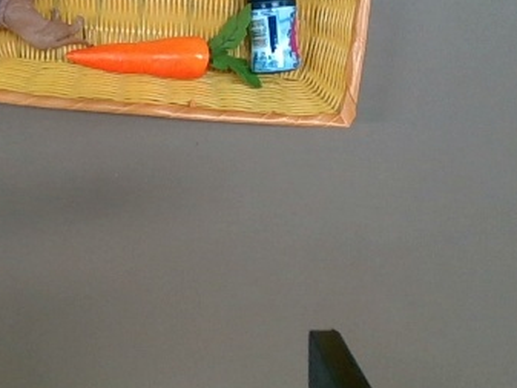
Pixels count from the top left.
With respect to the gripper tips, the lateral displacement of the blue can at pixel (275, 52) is 4.3 inches right.
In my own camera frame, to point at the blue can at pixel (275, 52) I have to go up.
